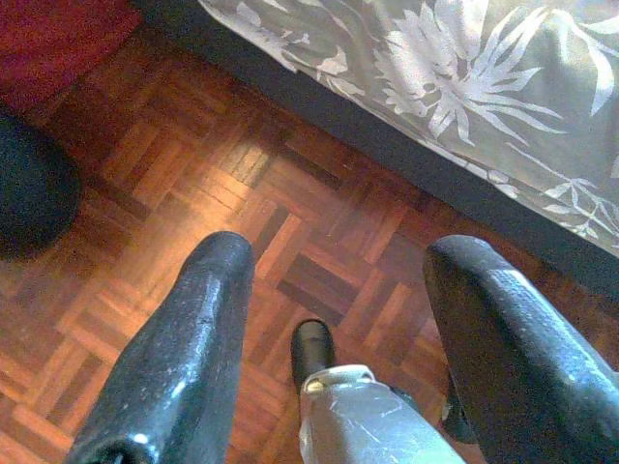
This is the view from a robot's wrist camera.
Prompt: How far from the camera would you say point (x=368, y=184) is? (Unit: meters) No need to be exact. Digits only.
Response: 0.70

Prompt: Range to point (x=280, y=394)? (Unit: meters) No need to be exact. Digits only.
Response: 0.65

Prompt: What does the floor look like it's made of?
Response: Wood, in small parquet strips.

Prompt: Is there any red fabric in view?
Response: Yes, at the top left.

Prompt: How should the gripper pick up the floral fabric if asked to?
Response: Pinch a loose fold gently and lift slowly so the shiny cloth doesn't snag or tear.

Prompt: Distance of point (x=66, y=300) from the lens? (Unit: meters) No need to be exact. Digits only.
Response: 0.65

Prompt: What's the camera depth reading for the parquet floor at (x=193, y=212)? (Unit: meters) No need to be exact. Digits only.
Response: 0.68

